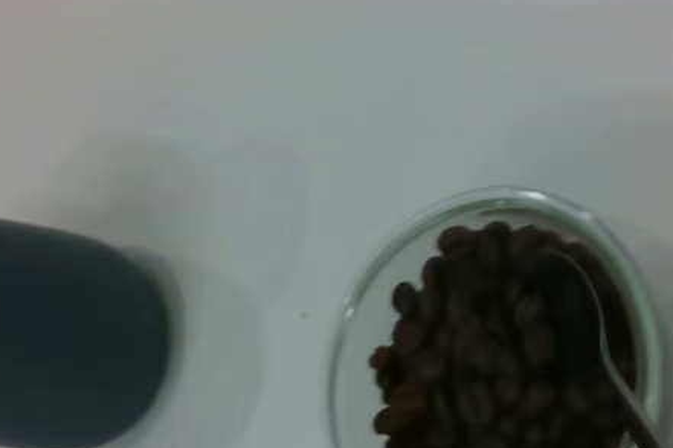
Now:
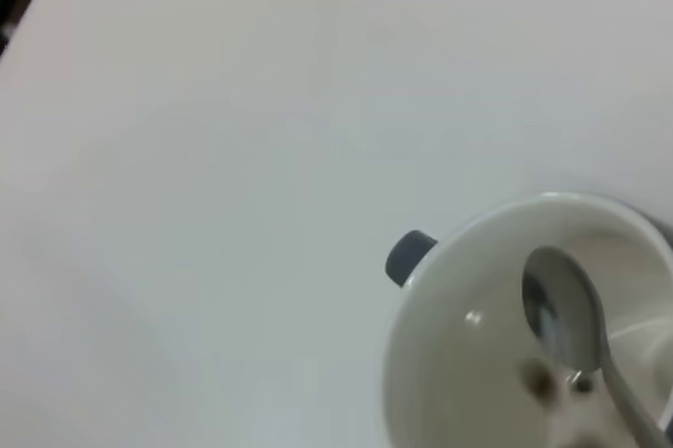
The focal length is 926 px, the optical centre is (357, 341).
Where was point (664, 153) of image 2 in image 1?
[98, 172]
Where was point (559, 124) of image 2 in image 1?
[48, 167]
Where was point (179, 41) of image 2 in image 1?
out of view
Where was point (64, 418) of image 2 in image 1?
out of view
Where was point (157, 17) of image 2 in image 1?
out of view
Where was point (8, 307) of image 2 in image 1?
out of view
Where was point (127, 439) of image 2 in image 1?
out of view
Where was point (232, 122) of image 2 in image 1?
out of view
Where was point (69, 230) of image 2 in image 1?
out of view
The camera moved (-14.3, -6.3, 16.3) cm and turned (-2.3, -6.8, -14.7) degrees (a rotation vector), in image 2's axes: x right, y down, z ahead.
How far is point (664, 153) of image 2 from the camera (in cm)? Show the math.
Same point in image 1: (98, 172)
Lens distortion: small
Corrected for the turn = (98, 172) rotated by (2.3, 6.8, 14.7) degrees = (265, 92)
Parallax in x = 265 - 664 = -399 px
Pixels from centre = 265 - 357 = -92 px
Depth = (focal length × move right - pixels from centre × move ahead) / parallax = (926 × (-14.3) - (-92) × 16.3) / (-399) = (-13241.8 - (-1499.6)) / (-399) = -11742.2 / (-399) = 29.4 cm
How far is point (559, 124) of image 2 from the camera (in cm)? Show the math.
Same point in image 1: (48, 167)
Lens distortion: small
Corrected for the turn = (48, 167) rotated by (2.3, 6.8, 14.7) degrees = (220, 76)
Parallax in x = 220 - 559 = -339 px
Pixels from centre = 220 - 357 = -137 px
Depth = (focal length × move right - pixels from centre × move ahead) / parallax = (926 × (-14.3) - (-137) × 16.3) / (-339) = (-13241.8 - (-2233.1)) / (-339) = -11008.7 / (-339) = 32.5 cm
